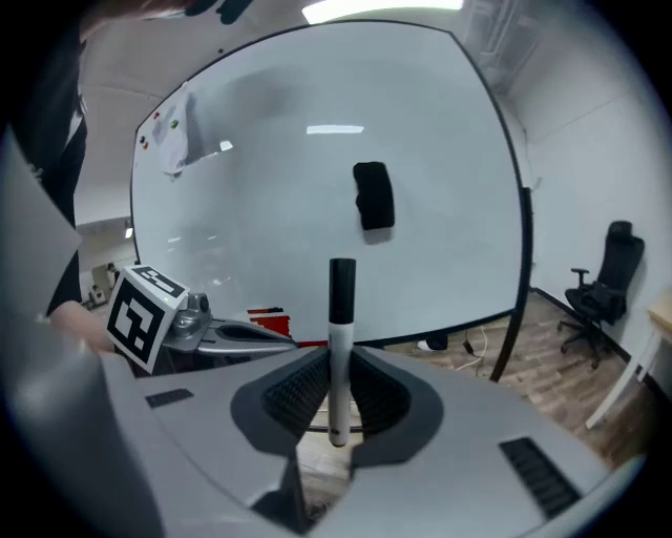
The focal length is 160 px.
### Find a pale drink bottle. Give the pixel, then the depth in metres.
No pale drink bottle in view, so I can't say.

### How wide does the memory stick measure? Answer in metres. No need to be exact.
I can't answer that: there isn't a memory stick in the photo.

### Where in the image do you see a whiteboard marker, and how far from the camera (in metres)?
(341, 363), 0.10 m

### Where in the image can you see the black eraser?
(372, 195)

